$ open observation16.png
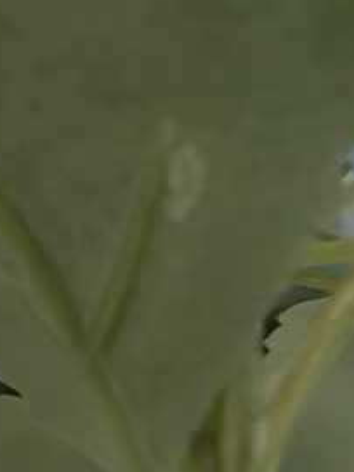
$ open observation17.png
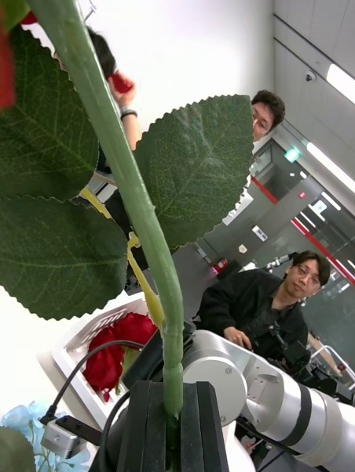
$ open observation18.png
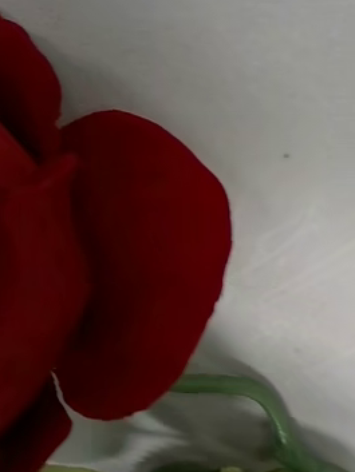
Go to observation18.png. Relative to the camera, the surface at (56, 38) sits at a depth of 9.6 centimetres.
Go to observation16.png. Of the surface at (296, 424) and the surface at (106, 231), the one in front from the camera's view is the surface at (106, 231).
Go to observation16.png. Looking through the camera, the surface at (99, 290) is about 8.5 centimetres away.
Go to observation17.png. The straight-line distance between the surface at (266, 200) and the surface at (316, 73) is 244.5 centimetres.
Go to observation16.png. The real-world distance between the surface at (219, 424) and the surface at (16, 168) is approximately 4.6 centimetres.
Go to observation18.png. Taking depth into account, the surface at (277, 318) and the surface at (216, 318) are 1.5 centimetres apart.
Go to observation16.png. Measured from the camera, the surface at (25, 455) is 12.3 centimetres away.
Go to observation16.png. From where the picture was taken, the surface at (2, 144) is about 7.9 centimetres away.
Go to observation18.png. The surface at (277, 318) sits 12.2 centimetres from the camera.
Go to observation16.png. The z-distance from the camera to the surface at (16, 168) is 8.0 centimetres.
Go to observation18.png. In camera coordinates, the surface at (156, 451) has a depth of 15.6 centimetres.
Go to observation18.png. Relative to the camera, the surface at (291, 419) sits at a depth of 13.9 centimetres.
